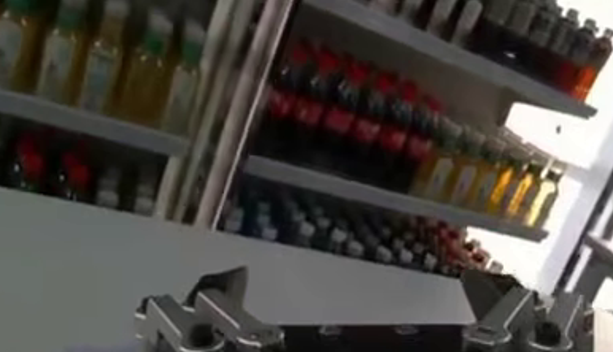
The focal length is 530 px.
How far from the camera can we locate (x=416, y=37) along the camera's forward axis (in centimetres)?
108.6

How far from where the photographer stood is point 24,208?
1.377ft

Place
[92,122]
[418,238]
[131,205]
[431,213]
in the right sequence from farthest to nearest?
[418,238] > [431,213] > [131,205] > [92,122]

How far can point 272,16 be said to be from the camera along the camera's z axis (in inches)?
34.03

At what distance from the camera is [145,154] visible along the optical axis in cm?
120.5

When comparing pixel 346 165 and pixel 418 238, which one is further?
pixel 418 238

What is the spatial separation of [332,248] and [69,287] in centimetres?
85.9

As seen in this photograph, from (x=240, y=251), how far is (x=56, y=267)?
164 millimetres

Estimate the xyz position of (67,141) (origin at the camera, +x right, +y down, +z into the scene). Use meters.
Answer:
(-0.481, -0.070, 1.068)

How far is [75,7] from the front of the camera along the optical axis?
0.880 m

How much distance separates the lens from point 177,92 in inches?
38.11

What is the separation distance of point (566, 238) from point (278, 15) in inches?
39.81

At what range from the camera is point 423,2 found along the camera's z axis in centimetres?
112.1

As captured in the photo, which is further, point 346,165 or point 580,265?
point 580,265

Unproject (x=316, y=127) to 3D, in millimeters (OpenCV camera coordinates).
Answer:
(22, -103, 1110)

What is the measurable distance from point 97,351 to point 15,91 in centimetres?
72.3

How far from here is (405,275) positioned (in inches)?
22.79

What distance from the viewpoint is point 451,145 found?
1.206 m

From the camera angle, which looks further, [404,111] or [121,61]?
[404,111]

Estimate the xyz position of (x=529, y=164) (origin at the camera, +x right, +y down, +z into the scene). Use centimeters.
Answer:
(57.3, -3.1, 132.2)

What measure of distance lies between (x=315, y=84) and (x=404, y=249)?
490mm

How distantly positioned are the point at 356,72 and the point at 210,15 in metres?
0.421

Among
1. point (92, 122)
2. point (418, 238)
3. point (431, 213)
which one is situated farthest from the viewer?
point (418, 238)
